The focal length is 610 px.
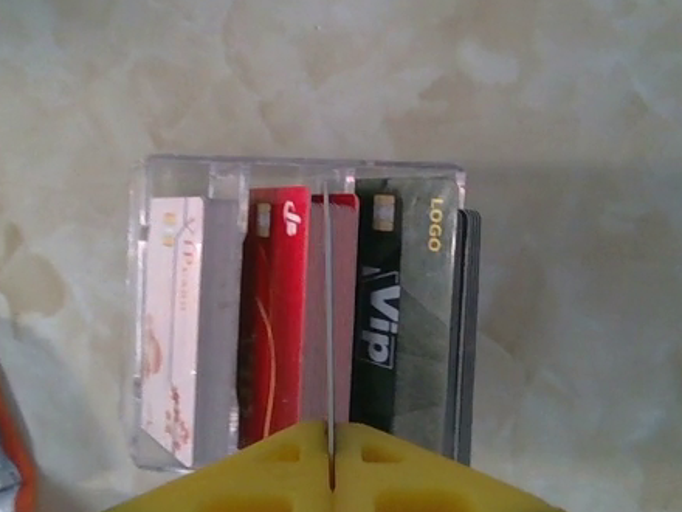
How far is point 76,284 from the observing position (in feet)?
0.789

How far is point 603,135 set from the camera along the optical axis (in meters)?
0.247

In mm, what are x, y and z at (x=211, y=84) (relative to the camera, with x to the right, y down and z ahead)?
(-52, -68, 239)

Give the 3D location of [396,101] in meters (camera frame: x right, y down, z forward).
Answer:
(0.022, -0.062, 0.243)

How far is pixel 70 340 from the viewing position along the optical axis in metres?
0.241

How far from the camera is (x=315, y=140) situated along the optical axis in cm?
24.2

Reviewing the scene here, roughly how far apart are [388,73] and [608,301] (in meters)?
0.128

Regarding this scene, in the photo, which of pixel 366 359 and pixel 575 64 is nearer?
pixel 366 359

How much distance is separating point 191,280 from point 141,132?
0.079 metres

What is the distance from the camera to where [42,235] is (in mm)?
239

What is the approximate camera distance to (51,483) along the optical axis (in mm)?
244

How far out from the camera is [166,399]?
0.208 m

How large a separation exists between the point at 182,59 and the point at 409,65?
9.1 cm

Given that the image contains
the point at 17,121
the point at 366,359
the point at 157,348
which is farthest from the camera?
the point at 17,121

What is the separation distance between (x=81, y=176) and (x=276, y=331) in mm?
111

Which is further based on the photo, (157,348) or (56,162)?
(56,162)

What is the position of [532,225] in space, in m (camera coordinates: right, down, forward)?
(0.077, -0.012, 0.248)

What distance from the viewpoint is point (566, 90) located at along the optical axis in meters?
0.245

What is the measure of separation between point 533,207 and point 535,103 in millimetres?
42

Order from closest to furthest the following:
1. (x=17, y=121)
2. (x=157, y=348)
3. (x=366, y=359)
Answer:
(x=366, y=359) < (x=157, y=348) < (x=17, y=121)

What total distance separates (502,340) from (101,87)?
190mm

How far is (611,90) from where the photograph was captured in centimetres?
24.6

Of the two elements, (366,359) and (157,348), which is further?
(157,348)
